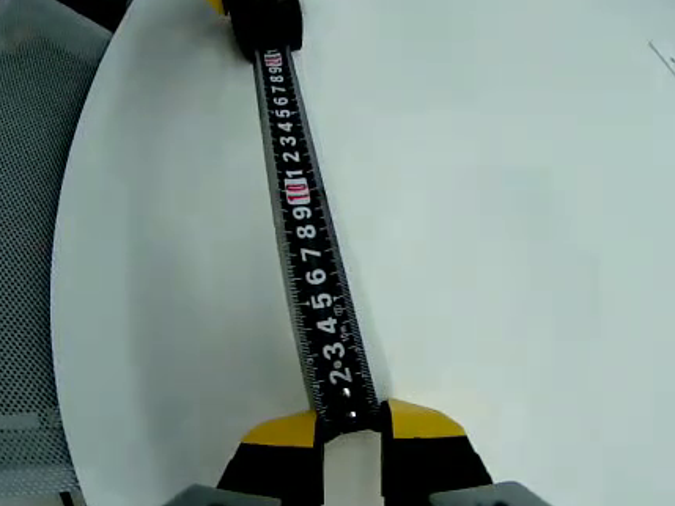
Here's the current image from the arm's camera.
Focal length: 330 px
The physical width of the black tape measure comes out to 2.4cm.
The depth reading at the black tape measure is 12.3cm.
